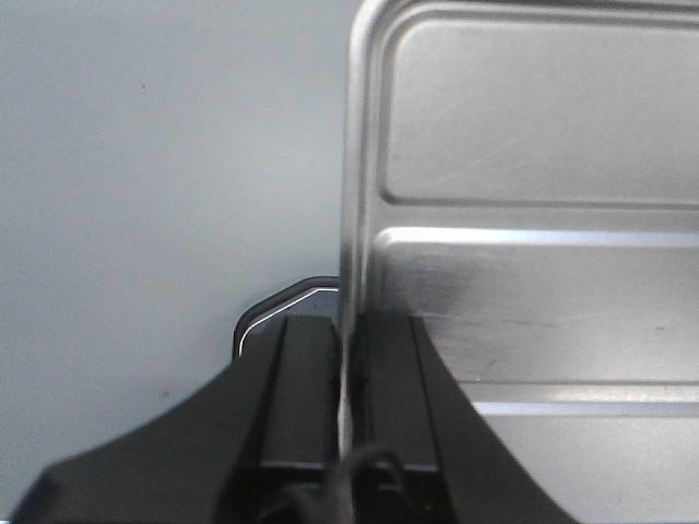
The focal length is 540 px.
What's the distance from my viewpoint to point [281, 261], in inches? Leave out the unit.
37.3

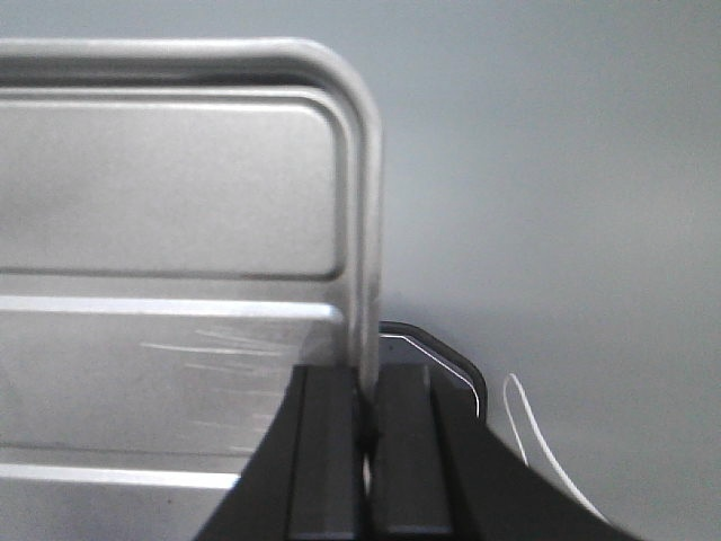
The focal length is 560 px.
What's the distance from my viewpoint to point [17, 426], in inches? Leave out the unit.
5.6

